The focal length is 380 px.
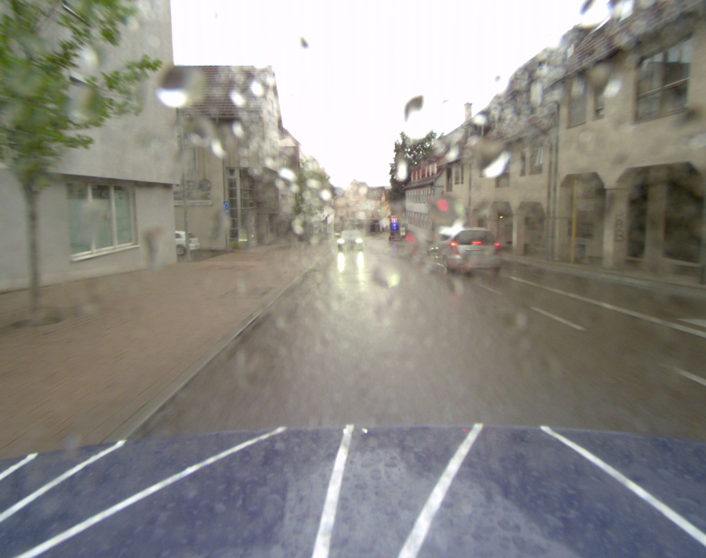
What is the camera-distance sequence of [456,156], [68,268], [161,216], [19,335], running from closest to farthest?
1. [19,335]
2. [68,268]
3. [161,216]
4. [456,156]

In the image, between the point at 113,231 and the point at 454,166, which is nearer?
the point at 113,231

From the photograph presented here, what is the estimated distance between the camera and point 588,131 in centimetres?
1370

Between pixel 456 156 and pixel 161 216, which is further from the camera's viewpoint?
pixel 456 156

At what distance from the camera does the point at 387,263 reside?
1726 cm

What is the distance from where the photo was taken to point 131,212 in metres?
13.2

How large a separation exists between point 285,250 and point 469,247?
18289 millimetres

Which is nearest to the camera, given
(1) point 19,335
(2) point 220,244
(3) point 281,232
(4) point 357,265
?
(1) point 19,335

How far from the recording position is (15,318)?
670 centimetres

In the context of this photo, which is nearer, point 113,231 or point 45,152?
point 45,152

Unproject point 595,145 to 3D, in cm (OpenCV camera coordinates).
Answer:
(876, -484, 1333)

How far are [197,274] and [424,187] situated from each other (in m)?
32.9

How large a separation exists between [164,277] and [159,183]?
4191 mm

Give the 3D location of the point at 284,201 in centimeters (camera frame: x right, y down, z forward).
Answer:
(-621, -701, 3364)

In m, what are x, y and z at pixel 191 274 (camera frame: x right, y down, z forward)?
(-5.76, -0.18, 13.61)

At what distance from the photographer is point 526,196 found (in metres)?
18.7

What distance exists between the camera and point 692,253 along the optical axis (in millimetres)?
13235

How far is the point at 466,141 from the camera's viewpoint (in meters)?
30.3

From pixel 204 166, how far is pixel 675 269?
25397 mm

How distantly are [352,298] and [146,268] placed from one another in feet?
30.2

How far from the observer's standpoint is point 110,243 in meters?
12.2

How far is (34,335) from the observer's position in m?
5.85

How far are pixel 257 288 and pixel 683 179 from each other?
15.3 meters
